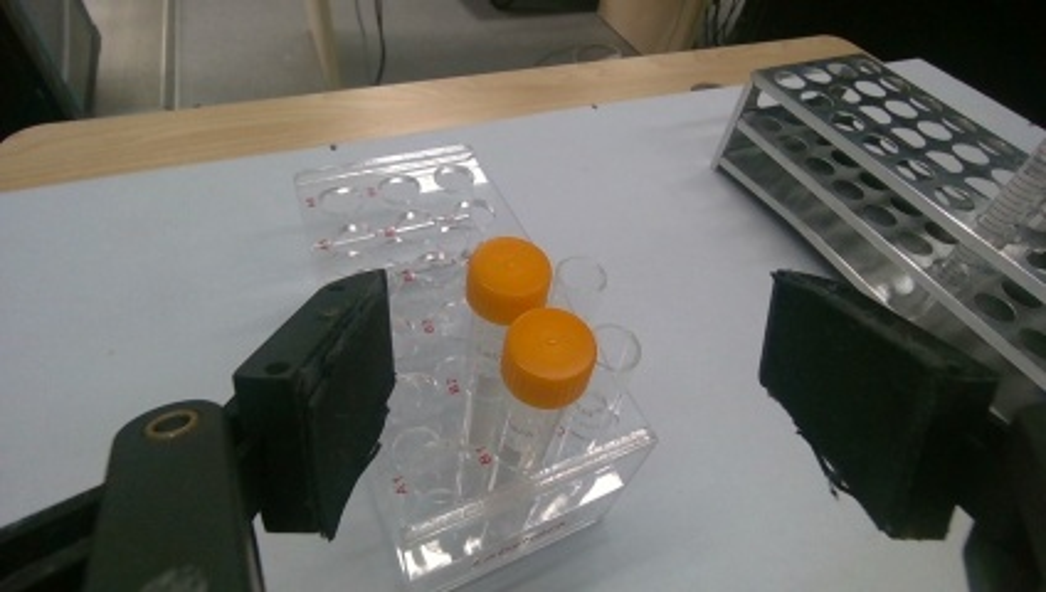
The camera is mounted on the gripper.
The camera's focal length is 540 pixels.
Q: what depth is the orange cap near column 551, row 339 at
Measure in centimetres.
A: The camera is 11.8 cm from the orange cap near column 551, row 339.
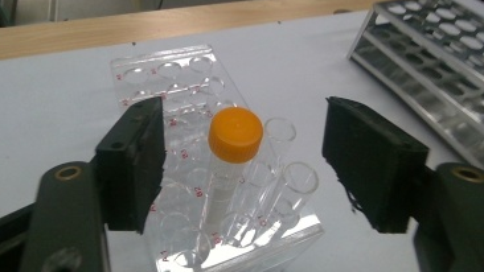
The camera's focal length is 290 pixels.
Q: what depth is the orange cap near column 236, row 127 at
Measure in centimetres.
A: The camera is 11.1 cm from the orange cap near column 236, row 127.
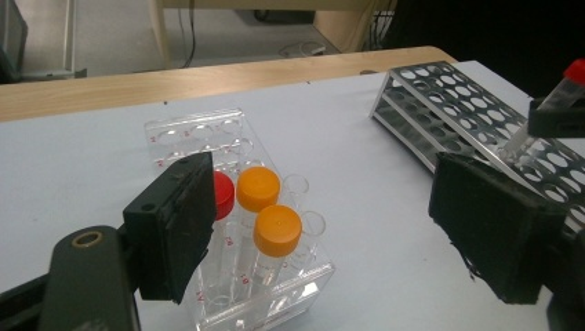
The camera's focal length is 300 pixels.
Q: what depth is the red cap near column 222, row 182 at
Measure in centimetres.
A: The camera is 13.2 cm from the red cap near column 222, row 182.
